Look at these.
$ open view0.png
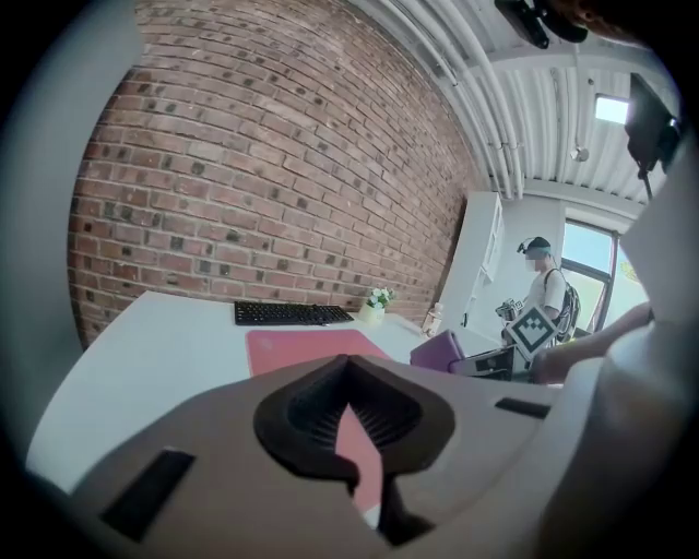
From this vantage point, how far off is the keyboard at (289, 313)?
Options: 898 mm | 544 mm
544 mm
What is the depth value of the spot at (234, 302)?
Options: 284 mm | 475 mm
475 mm
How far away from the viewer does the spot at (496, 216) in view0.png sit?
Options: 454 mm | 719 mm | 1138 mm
1138 mm
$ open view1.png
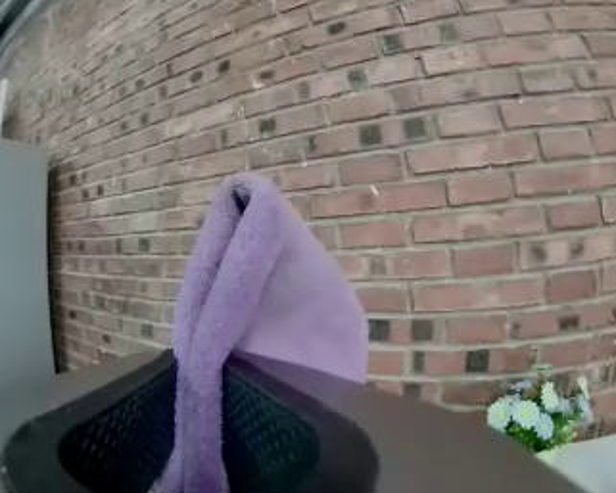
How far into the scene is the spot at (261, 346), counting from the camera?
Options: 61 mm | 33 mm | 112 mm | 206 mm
112 mm
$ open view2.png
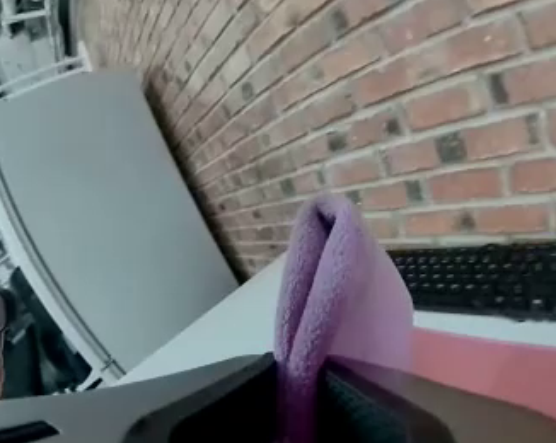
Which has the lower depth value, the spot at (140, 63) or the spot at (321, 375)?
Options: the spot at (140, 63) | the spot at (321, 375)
the spot at (321, 375)
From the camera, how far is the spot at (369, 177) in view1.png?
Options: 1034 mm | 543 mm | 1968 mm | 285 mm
543 mm
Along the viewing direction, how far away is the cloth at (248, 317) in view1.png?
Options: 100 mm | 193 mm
100 mm
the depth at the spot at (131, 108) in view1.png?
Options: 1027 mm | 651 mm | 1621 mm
651 mm
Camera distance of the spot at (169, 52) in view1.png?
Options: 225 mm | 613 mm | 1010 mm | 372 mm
613 mm
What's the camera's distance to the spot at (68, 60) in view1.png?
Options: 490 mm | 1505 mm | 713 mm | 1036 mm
713 mm
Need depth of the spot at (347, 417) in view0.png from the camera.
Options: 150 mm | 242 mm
242 mm
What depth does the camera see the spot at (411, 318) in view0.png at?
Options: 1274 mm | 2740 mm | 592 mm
1274 mm
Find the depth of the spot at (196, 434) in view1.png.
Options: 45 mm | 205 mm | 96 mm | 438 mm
96 mm
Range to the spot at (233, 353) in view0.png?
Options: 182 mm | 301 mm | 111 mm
301 mm
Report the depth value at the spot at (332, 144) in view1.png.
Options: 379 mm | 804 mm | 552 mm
552 mm
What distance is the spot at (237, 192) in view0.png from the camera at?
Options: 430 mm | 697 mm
430 mm
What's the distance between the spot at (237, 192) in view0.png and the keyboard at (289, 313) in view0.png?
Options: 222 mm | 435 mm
435 mm
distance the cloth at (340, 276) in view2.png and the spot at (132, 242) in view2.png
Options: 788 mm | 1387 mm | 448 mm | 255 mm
788 mm
